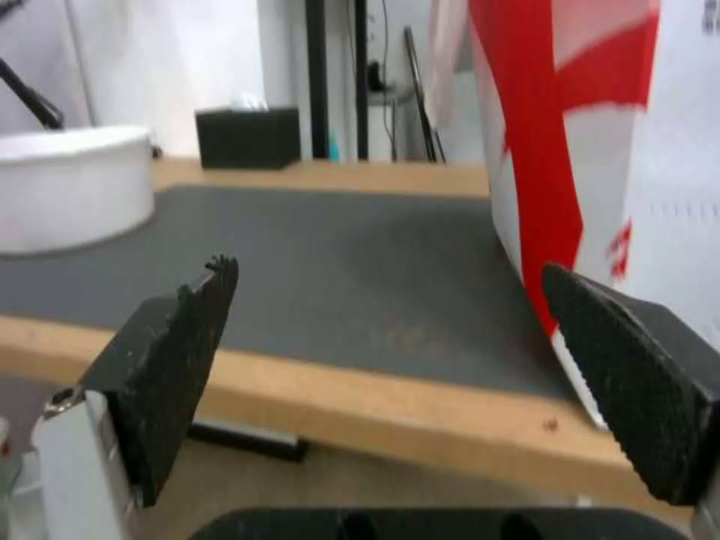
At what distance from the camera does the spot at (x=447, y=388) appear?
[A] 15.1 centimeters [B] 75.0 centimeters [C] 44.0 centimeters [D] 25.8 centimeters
D
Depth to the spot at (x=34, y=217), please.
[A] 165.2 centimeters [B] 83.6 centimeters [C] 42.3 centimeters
C
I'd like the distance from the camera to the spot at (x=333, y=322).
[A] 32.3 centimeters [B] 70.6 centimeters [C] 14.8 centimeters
A
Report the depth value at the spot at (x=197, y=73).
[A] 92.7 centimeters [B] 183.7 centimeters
A
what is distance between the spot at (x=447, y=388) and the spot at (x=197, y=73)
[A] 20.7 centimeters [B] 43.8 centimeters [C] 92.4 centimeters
C
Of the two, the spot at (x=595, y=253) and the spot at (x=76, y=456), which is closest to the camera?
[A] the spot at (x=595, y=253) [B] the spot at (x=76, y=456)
B
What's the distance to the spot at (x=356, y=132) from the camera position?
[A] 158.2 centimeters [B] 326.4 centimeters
A
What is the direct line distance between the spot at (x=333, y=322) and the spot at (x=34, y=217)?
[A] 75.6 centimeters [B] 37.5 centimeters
B
